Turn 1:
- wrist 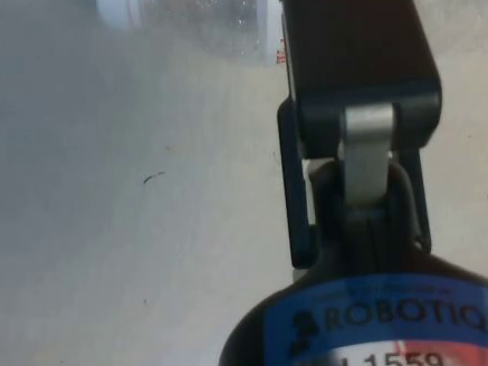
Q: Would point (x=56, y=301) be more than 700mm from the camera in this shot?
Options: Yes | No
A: No
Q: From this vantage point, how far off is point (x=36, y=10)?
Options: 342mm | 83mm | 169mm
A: 342mm
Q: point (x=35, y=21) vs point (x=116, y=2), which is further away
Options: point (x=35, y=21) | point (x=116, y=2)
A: point (x=35, y=21)
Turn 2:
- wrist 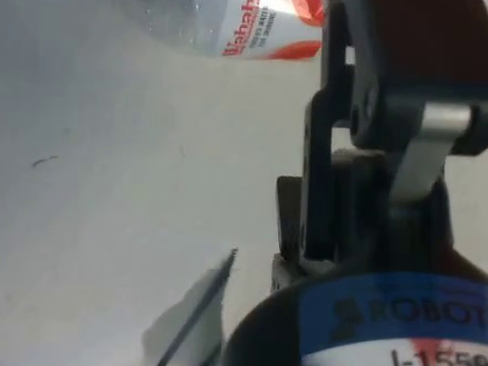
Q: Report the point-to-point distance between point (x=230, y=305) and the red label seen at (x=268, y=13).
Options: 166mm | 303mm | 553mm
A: 303mm
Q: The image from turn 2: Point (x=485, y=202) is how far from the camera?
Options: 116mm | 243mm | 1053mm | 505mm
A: 505mm
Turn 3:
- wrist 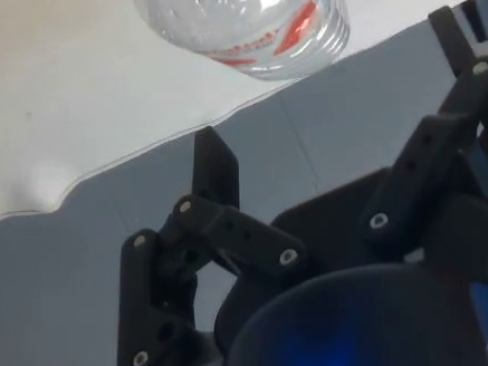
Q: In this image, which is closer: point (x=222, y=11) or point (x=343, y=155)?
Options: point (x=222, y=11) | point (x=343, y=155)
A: point (x=222, y=11)
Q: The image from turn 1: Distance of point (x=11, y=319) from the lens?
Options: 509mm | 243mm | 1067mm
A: 509mm
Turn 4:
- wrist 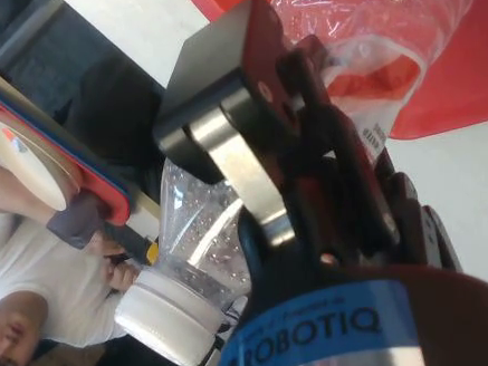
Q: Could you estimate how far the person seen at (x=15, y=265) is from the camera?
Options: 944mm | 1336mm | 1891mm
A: 1891mm
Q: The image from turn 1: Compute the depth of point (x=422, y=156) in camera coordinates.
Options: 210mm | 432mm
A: 432mm
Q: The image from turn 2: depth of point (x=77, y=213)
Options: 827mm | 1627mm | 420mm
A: 420mm
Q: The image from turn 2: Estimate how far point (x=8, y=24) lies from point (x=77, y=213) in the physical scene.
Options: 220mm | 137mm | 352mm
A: 137mm
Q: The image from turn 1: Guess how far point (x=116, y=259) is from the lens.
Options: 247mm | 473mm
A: 473mm
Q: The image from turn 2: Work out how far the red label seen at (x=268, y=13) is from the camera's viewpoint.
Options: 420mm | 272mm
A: 272mm
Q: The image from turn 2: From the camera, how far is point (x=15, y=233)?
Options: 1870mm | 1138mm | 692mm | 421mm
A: 421mm
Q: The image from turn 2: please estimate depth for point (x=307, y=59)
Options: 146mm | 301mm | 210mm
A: 301mm
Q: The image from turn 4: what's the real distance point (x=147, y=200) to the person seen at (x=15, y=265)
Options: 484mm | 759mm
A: 759mm
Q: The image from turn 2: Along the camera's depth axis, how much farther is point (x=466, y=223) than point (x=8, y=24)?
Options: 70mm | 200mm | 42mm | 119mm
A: 200mm
